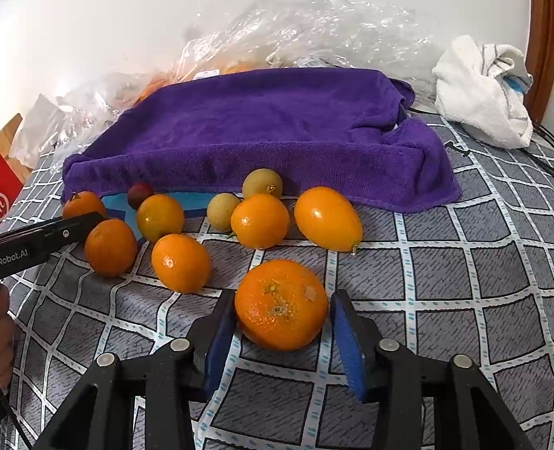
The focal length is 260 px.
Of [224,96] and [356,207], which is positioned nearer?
[356,207]

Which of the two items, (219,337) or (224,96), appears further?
(224,96)

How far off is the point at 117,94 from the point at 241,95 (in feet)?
0.798

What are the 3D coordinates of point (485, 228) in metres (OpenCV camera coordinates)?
(0.142, 0.002, 0.133)

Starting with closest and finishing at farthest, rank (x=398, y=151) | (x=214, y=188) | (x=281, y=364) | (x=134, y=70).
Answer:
(x=281, y=364) < (x=398, y=151) < (x=214, y=188) < (x=134, y=70)

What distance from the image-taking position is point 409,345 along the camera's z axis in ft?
0.331

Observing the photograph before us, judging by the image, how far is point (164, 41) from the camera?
38.4 cm

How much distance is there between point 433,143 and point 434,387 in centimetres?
14.9

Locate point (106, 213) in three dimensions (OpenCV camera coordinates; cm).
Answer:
(-15.2, -1.1, 19.2)

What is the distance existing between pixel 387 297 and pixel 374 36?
0.401 meters

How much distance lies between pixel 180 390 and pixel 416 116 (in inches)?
12.13

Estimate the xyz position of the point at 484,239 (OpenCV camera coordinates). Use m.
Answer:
(0.136, 0.009, 0.127)

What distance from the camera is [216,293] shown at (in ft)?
0.447

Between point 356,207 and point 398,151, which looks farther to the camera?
point 356,207

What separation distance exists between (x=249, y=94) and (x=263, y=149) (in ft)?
0.666

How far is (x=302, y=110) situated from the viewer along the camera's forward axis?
0.875ft

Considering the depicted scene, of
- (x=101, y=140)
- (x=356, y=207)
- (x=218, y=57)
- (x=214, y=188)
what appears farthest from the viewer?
(x=218, y=57)

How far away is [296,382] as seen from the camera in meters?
0.099

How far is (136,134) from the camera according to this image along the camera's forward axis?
11.36 inches

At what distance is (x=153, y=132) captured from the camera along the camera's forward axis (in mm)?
289

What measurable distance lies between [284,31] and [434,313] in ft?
1.446

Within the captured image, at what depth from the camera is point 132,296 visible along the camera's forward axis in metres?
0.137
